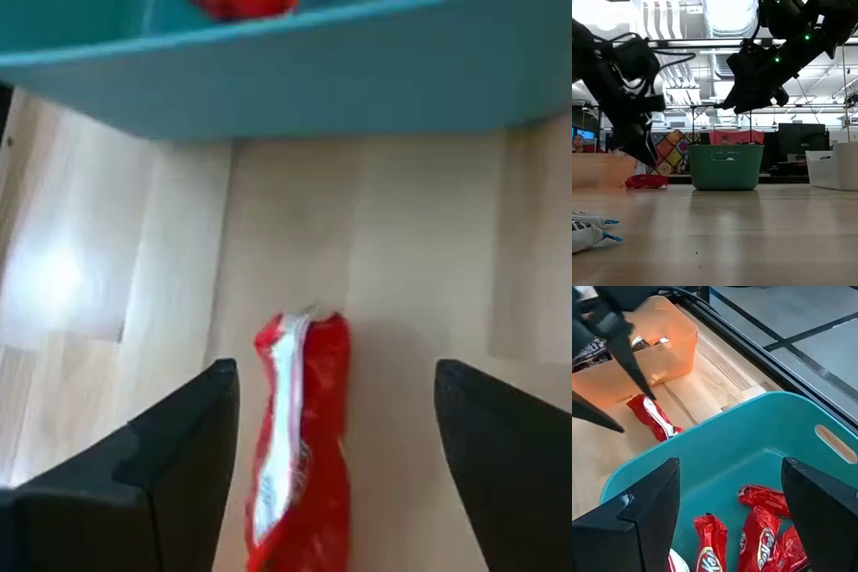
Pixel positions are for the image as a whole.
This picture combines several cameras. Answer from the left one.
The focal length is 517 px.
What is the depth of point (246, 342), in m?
0.18
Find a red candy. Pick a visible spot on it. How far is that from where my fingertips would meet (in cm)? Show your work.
Where the fingertips would meet: pixel (339, 380), depth ≈ 11.0 cm
Red candy: pixel (296, 437), depth ≈ 13.7 cm
Ahead = object depth - fingertip depth = 13.7 - 11.0 = 2.7 cm
Right of the fingertips ≈ -0.9 cm
Down from the fingertips ≈ 2.0 cm
Total distance = sqrt(ahead^2 + right^2 + down^2) = sqrt(2.7^2 + (-0.9)^2 + 2.0^2) = 3.5 cm
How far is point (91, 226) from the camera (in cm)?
21.4
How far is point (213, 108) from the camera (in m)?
0.15
